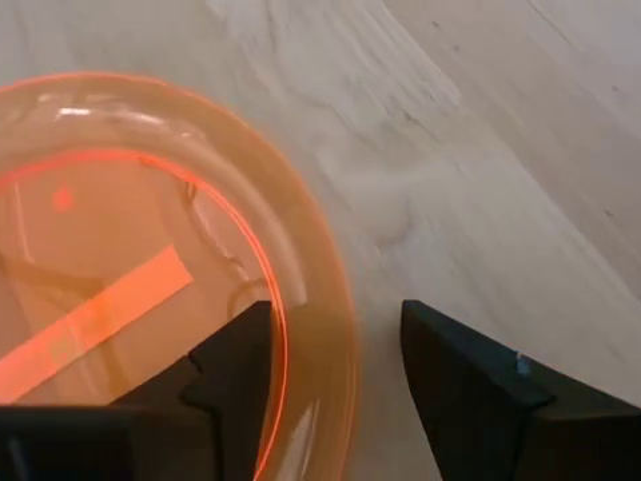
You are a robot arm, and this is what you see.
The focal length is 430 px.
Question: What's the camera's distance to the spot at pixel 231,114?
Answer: Somewhere near 5.2 inches.

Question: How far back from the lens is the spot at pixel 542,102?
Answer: About 5.3 inches.

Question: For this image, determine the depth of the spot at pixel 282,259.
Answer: Close to 4.7 inches.

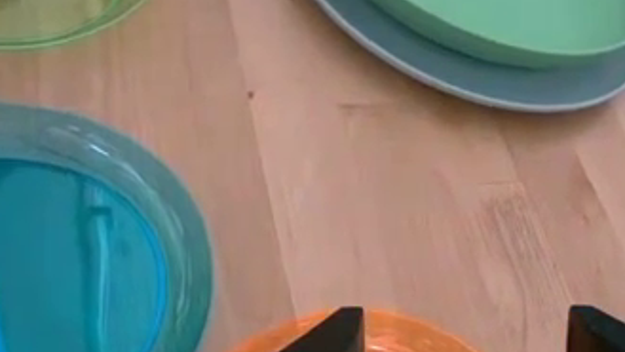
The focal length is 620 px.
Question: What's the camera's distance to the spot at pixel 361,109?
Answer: Somewhere near 13.2 inches.

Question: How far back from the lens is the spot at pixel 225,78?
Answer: About 12.9 inches.

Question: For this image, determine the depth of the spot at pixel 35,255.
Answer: Close to 9.9 inches.

